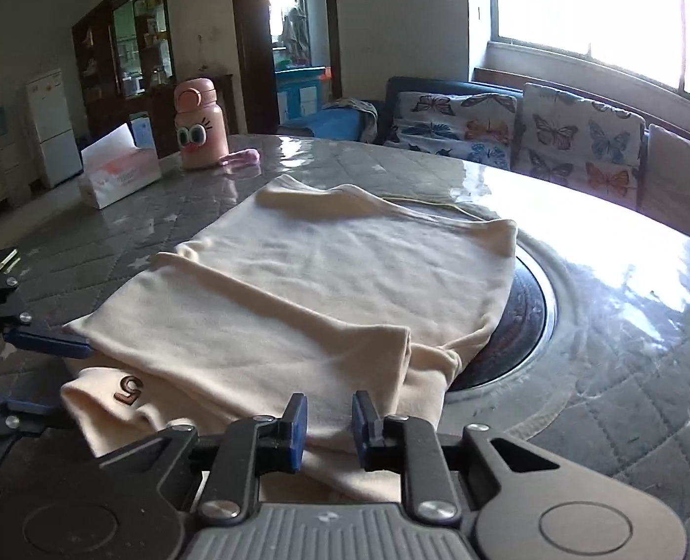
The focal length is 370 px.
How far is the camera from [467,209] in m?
0.389

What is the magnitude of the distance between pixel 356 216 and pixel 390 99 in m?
1.685

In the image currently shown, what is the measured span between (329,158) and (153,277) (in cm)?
37.0

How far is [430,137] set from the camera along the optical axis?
1.561 meters

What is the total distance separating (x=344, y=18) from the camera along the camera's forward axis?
1795mm

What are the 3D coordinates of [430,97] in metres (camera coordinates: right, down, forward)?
(0.425, -0.909, 1.624)

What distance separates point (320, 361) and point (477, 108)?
5.566 feet

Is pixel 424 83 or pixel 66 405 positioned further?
pixel 424 83

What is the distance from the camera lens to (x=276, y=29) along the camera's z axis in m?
3.245

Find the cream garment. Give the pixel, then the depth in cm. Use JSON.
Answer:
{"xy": [328, 288], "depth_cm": 27.6}

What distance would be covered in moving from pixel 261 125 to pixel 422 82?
1443 millimetres

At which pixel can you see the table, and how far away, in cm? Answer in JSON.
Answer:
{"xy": [625, 347], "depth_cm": 21.0}

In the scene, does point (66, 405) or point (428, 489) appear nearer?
point (428, 489)

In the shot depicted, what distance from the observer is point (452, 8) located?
1.492 metres

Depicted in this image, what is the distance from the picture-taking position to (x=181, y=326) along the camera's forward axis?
22.1 cm

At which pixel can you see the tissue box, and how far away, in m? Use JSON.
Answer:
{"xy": [118, 172], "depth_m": 0.464}

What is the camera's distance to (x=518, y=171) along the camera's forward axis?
149.2 centimetres

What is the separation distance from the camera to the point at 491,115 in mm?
1499

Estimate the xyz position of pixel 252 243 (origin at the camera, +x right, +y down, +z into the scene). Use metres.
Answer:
(-0.086, -0.035, 0.335)
